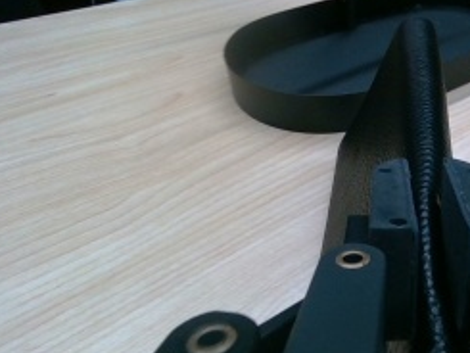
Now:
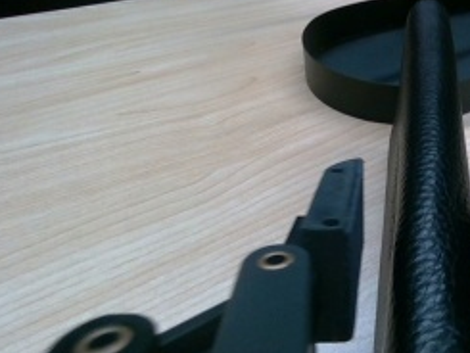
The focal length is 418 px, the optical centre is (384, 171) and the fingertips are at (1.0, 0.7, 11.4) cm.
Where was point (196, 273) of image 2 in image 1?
[108, 303]
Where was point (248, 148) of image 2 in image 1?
[169, 168]
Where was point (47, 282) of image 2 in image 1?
out of view
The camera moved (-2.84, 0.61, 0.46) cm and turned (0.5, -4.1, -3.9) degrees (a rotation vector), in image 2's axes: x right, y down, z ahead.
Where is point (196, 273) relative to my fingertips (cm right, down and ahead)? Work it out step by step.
Same point in image 1: (108, 303)
Lens distortion: small
Without the rotation = (108, 303) rotated by (-0.5, 4.1, 3.9) degrees = (140, 284)
Shift in x = 140 − 196 = -56 px
Pixels from centre = 140 − 384 = -244 px
Depth = (focal length × move right − pixels from centre × move ahead) ÷ shift = (418 × (-2.84) − (-244) × 0.46) ÷ (-56) = (-1187.12 − (-112.24)) ÷ (-56) = -1074.88 ÷ (-56) = 19.2 cm
Right of the camera = (x − centre x) × depth ÷ focal length = (196 − 384) × 19.2 ÷ 418 = -8.6 cm
Down from the camera = (y − centre y) × depth ÷ focal length = (273 − 171) × 19.2 ÷ 418 = 4.7 cm
From the fingertips = (right, down, depth) − fingertips = (-8.6, 4.7, 19.2) − (1.0, 0.7, 11.4) = (-9.6, 4.0, 7.8) cm
Would the fingertips close on that exact spot? no
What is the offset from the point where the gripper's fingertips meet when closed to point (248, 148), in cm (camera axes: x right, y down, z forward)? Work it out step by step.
Same point in image 1: (169, 168)
Lens distortion: small
Without the rotation = (169, 168) rotated by (-0.5, 4.1, 3.9) degrees = (206, 159)
Shift in x = 206 − 248 = -42 px
Pixels from centre = 206 − 384 = -178 px
Depth = (focal length × move right − pixels from centre × move ahead) ÷ shift = (418 × (-2.84) − (-178) × 0.46) ÷ (-42) = (-1187.12 − (-81.88)) ÷ (-42) = -1105.24 ÷ (-42) = 26.3 cm
Right of the camera = (x − centre x) × depth ÷ focal length = (248 − 384) × 26.3 ÷ 418 = -8.6 cm
Down from the camera = (y − centre y) × depth ÷ focal length = (148 − 171) × 26.3 ÷ 418 = -1.4 cm
From the fingertips = (right, down, depth) − fingertips = (-8.6, -1.4, 26.3) − (1.0, 0.7, 11.4) = (-9.6, -2.1, 14.9) cm
Would the fingertips close on that exact spot? no
